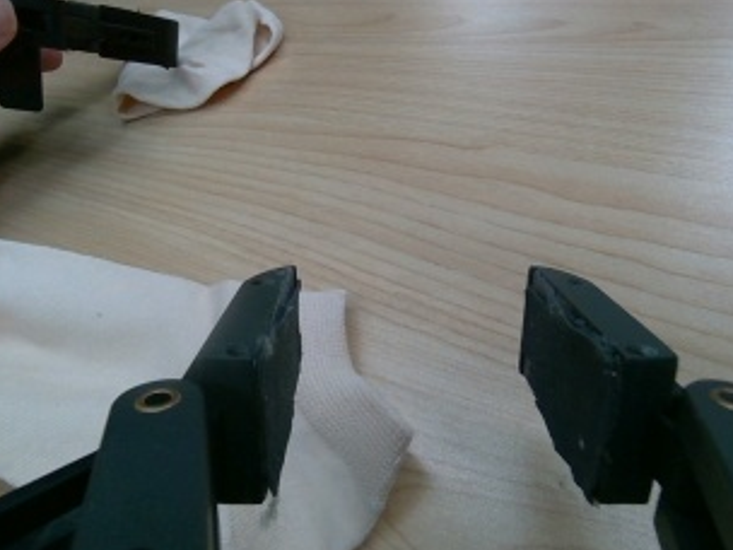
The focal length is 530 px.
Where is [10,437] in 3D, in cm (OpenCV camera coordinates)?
(-10.3, 4.7, 15.1)

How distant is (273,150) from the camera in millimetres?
229

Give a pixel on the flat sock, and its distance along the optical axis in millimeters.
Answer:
(42, 353), 175 millimeters

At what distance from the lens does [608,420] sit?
0.07 m

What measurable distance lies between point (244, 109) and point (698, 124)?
194 mm

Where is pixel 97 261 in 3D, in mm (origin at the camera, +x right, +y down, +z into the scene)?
(-96, -5, 187)

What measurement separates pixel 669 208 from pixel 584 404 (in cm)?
11.1

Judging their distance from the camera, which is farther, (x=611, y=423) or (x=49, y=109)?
(x=49, y=109)

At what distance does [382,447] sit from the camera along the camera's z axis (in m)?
0.13

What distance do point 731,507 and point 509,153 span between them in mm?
157

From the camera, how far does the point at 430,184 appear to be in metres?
0.19

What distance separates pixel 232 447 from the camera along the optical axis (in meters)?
0.07

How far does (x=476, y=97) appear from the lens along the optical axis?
22.1cm

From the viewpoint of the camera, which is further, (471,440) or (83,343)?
(83,343)

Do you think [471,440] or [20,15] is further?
[20,15]

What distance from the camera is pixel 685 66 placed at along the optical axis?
202 mm

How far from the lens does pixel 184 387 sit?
2.73 inches

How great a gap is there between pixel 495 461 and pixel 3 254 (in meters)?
0.18
